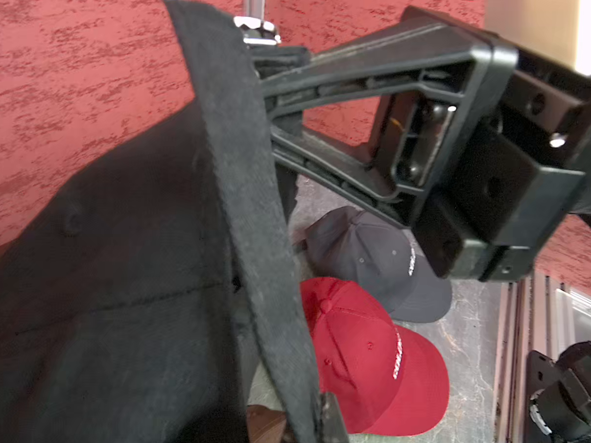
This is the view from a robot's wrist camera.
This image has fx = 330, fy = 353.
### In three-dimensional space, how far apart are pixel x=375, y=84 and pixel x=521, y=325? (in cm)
64.2

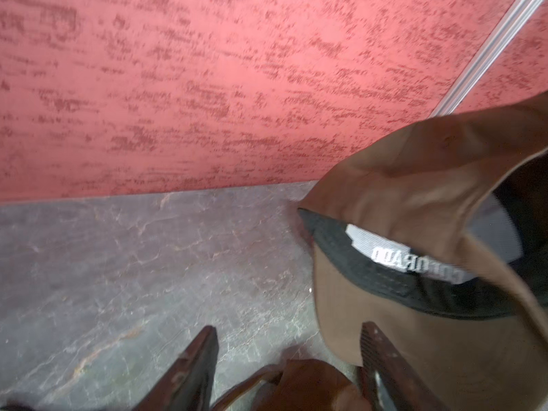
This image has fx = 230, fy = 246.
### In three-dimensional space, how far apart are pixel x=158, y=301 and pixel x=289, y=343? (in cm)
21.9

